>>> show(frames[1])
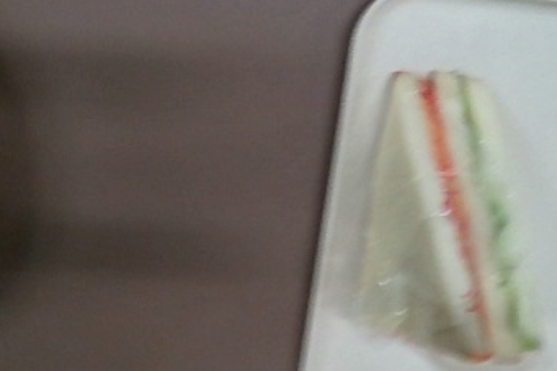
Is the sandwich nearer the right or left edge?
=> right
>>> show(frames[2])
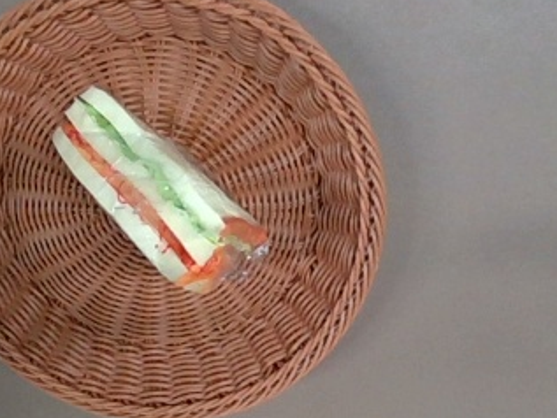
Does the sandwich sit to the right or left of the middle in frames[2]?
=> left
